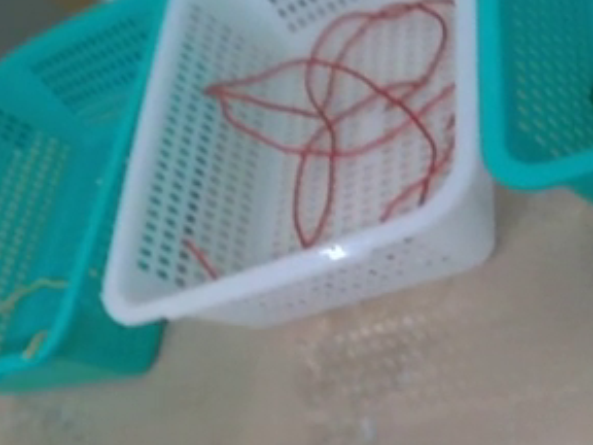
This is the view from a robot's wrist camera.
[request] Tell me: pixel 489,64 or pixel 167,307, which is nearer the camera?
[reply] pixel 489,64
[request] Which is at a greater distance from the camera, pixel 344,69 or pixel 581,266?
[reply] pixel 344,69
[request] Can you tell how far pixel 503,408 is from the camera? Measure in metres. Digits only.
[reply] 0.428
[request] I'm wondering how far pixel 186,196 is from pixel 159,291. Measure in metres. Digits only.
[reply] 0.083
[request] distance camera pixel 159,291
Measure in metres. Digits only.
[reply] 0.545
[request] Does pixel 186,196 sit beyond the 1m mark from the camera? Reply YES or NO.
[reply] NO
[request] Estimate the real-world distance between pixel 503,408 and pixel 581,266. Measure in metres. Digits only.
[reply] 0.092
